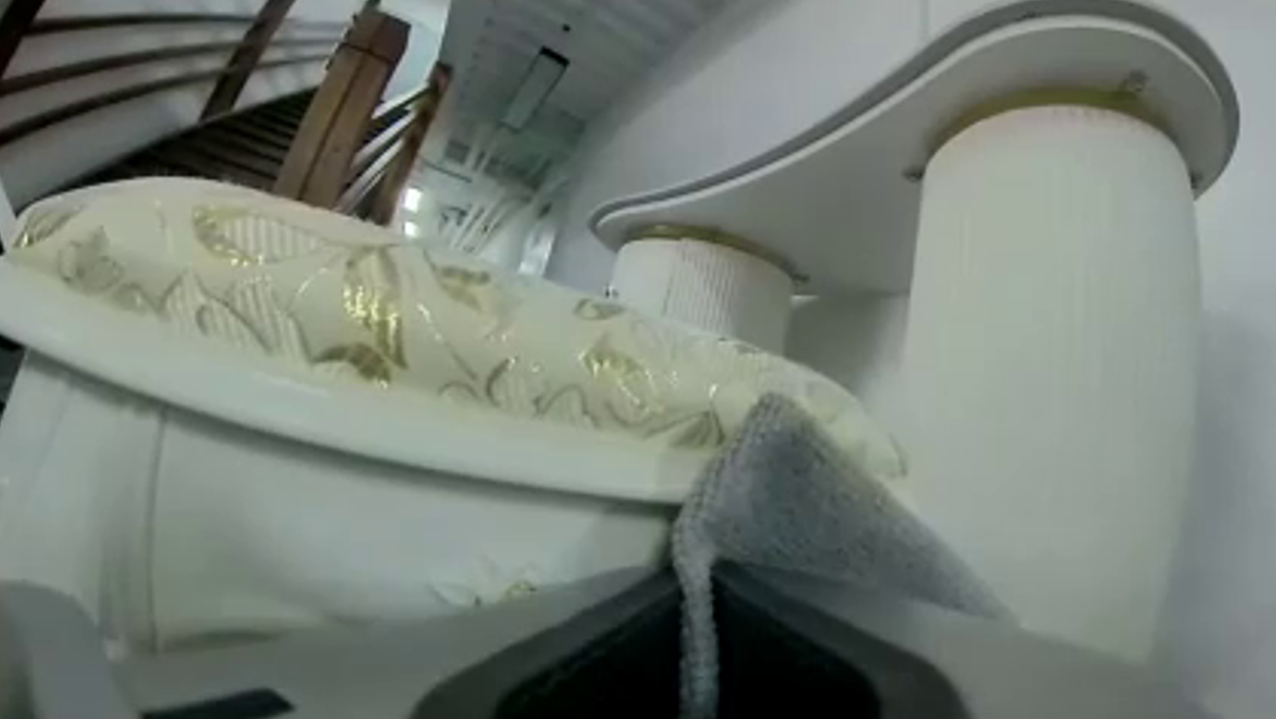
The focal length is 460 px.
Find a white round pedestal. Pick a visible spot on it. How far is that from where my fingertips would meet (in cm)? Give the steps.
Where the fingertips would meet: at (671, 547), depth ≈ 10.7 cm
White round pedestal: at (714, 287), depth ≈ 83.1 cm
Ahead = object depth - fingertip depth = 83.1 - 10.7 = 72.4 cm
Right of the fingertips ≈ 3.4 cm
Down from the fingertips ≈ -13.3 cm
Total distance = √(ahead² + right² + down²) = √(72.4² + 3.4² + (-13.3)²) = 73.7 cm
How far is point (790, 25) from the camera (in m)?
1.61
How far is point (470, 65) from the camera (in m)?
2.93
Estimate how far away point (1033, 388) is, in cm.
28.5
